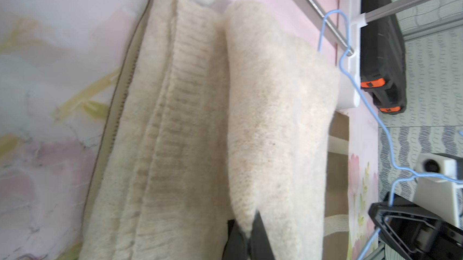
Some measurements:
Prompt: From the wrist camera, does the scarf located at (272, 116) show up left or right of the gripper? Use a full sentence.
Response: The scarf located at (272, 116) lies to the gripper's right.

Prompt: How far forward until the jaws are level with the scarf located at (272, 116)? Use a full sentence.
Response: The fingertips would draw even with the scarf located at (272, 116) after a forward move of 0.028 metres.

